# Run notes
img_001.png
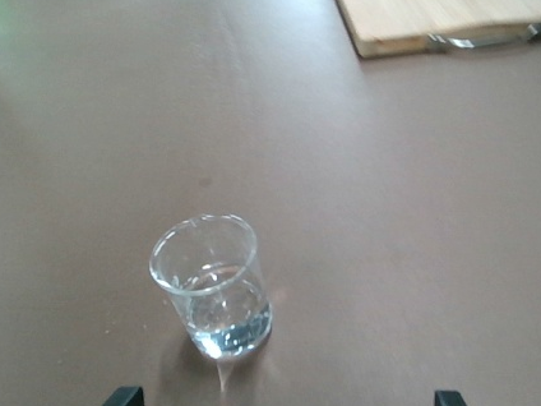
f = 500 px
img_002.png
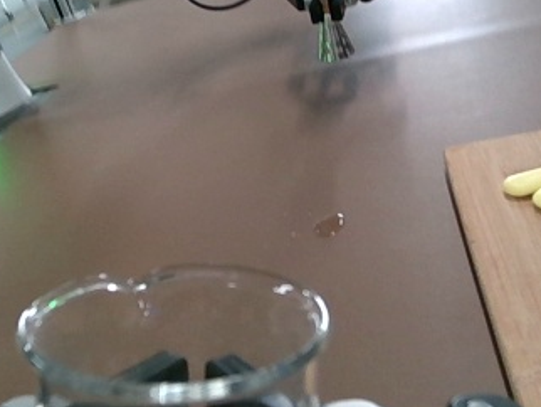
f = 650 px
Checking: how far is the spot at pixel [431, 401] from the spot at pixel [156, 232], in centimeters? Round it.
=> 30 cm
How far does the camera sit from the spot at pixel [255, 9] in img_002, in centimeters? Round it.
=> 116 cm
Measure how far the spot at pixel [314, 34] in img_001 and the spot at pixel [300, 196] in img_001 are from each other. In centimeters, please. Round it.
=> 24 cm
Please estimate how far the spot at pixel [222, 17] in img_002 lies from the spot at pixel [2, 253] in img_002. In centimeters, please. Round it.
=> 70 cm
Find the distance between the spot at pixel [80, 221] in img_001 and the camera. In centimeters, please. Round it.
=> 35 cm
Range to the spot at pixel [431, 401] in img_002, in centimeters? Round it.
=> 35 cm
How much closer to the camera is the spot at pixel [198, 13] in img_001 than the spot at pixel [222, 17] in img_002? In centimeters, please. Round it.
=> 59 cm
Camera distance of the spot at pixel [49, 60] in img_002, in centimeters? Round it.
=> 127 cm
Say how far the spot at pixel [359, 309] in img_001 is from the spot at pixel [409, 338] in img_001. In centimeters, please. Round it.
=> 3 cm
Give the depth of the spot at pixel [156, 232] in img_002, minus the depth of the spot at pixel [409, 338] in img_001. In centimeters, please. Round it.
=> 33 cm
